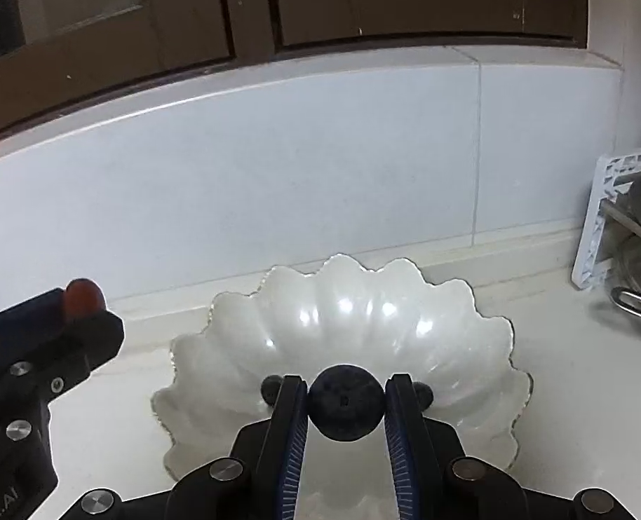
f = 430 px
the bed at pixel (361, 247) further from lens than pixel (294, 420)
This photo doesn't show any bed.
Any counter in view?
yes
